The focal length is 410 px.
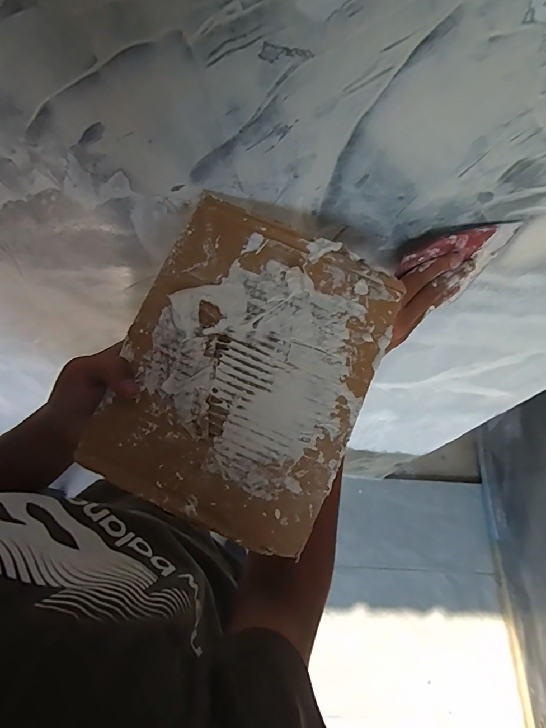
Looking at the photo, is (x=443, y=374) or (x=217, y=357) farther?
(x=443, y=374)

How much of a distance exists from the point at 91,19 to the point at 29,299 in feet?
1.18

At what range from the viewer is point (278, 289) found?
12.92 inches

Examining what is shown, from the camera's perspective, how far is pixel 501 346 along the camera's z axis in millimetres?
561

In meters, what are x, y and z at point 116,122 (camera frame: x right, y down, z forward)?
(-0.115, -0.177, 0.298)

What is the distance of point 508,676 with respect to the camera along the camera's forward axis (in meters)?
1.20

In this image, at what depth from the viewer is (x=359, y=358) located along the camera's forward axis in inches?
12.55

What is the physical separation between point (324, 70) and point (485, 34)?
0.10 meters

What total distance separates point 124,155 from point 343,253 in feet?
0.63

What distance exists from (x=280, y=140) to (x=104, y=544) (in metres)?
0.36

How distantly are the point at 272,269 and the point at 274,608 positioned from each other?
0.964 feet

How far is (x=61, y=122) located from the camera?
0.30 meters

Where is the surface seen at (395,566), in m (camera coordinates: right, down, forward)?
(0.412, 0.683, 1.370)

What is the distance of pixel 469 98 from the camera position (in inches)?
10.76

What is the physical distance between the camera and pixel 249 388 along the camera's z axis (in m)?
0.31

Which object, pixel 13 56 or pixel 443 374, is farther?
pixel 443 374

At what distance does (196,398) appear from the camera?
31.3 cm

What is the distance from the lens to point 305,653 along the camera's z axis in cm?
34.6

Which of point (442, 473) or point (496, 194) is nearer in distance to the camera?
point (496, 194)

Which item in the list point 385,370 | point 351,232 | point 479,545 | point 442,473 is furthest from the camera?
point 442,473

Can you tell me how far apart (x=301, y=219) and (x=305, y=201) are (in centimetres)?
2.1

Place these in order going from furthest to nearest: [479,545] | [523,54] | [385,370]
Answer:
[479,545], [385,370], [523,54]

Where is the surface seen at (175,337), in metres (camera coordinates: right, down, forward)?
(-0.077, -0.021, 0.322)
